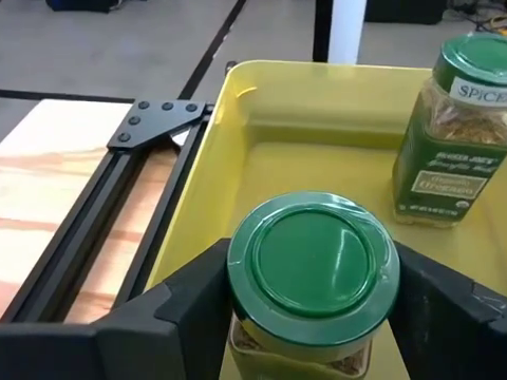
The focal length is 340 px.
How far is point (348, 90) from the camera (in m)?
0.230
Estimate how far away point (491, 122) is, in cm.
15.1
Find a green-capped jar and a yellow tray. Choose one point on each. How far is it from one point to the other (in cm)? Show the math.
Green-capped jar: pixel (465, 128), depth ≈ 15.5 cm
Yellow tray: pixel (305, 131), depth ≈ 25.8 cm
Difference in the image plane ≈ 6.6 cm
Depth difference = 25.8 − 15.5 = 10.3 cm
Distance = √(difference in the image plane² + depth difference²) = √(6.6² + 10.3²) = 12.2 cm
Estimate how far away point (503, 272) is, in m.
0.192
